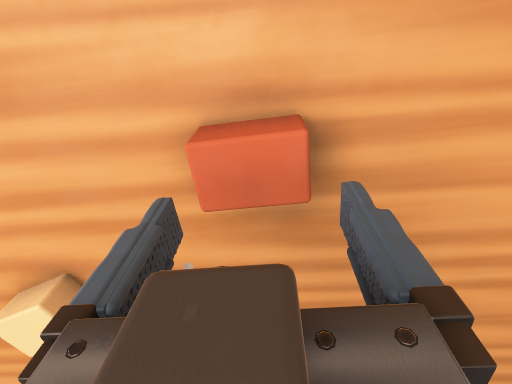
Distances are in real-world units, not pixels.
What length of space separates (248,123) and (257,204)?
66 mm

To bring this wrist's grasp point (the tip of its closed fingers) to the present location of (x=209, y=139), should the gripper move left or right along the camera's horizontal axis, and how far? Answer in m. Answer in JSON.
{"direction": "left", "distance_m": 0.034}

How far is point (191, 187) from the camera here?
0.27m

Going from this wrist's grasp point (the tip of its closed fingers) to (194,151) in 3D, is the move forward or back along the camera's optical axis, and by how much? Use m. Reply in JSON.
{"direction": "forward", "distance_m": 0.037}

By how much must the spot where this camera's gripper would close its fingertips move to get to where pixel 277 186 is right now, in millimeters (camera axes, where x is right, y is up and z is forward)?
(16, 15, 48)

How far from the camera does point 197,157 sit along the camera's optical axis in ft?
0.65

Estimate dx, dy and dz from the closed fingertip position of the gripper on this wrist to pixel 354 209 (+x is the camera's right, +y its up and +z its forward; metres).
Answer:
(0.044, 0.003, -0.034)

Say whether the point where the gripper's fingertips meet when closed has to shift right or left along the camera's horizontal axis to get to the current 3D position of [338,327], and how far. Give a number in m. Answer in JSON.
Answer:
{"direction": "right", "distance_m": 0.019}

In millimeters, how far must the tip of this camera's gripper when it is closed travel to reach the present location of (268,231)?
136

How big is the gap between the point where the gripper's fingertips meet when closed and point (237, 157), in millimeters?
54

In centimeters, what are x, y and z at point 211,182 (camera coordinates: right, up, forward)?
(-3.4, 0.7, 20.7)

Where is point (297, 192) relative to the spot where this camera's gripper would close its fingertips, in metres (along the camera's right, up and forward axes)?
(0.031, 0.010, 0.050)

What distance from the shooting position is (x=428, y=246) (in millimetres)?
292

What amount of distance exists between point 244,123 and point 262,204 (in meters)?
0.07

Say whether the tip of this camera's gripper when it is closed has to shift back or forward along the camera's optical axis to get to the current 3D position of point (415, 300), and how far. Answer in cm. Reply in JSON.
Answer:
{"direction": "back", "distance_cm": 7.9}

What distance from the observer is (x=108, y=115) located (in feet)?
0.77

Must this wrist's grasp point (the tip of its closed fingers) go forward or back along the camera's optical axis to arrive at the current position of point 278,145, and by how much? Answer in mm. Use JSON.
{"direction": "forward", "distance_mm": 32}

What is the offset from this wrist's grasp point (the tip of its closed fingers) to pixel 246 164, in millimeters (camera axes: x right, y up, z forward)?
(-8, 31, 40)

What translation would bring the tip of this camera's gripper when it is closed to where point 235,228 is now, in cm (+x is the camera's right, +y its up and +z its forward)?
(-2.3, -2.8, 13.1)

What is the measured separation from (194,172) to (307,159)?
0.08 metres
